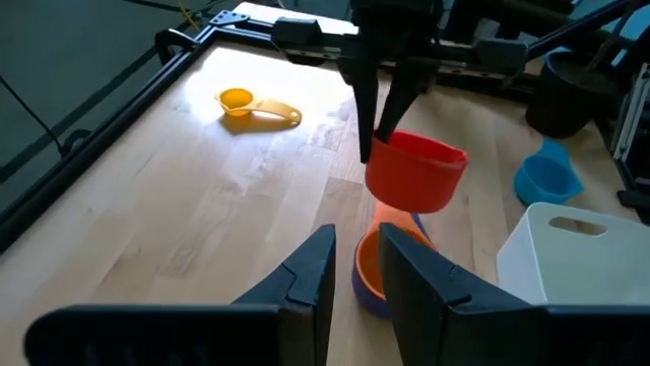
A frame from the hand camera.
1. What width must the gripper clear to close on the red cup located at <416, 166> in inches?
2.6 in or so.
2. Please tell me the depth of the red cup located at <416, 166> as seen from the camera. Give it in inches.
The depth is 9.0 in.
